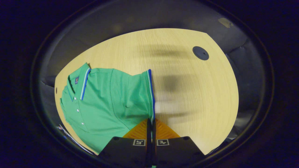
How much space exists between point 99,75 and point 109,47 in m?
0.113

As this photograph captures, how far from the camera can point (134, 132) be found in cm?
8.5

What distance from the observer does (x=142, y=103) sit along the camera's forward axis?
0.474 ft

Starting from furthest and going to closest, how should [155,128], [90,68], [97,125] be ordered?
[90,68], [97,125], [155,128]

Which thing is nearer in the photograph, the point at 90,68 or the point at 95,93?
the point at 95,93

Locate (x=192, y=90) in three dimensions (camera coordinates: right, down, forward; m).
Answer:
(0.088, 0.010, 0.138)

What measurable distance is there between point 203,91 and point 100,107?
9.51 inches

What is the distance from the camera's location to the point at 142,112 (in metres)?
0.140

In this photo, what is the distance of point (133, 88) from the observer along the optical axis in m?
0.149

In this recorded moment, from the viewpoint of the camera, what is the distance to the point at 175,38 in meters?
0.170

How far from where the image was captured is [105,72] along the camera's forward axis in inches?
6.44

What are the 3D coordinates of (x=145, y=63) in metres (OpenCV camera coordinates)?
(-0.011, -0.057, 0.159)

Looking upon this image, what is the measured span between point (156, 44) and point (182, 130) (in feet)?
0.786

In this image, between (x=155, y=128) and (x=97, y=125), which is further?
(x=97, y=125)

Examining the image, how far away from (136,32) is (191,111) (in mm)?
301

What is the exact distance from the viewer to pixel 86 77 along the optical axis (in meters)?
0.162

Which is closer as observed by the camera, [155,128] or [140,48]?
[155,128]

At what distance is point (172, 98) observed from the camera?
0.139m

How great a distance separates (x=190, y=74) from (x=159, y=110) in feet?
0.352

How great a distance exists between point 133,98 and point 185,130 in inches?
5.39

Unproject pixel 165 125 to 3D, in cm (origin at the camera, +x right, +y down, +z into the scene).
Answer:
(2.6, 7.6, 10.8)

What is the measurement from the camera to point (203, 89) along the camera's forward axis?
0.135m

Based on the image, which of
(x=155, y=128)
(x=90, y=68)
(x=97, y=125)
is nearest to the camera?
(x=155, y=128)
